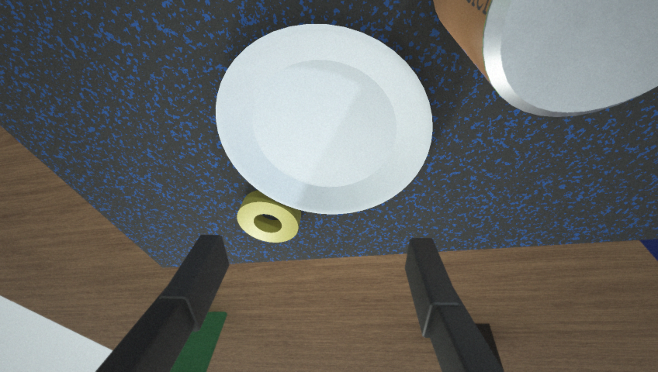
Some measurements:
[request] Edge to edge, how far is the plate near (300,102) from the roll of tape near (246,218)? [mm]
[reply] 4 mm
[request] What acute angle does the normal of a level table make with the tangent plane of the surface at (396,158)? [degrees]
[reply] 60 deg
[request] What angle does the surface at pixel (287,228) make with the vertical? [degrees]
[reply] 90 deg
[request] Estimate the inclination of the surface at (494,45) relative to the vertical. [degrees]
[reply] 45 deg
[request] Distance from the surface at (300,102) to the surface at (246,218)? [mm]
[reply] 149 mm
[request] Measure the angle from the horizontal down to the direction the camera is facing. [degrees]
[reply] 47 deg
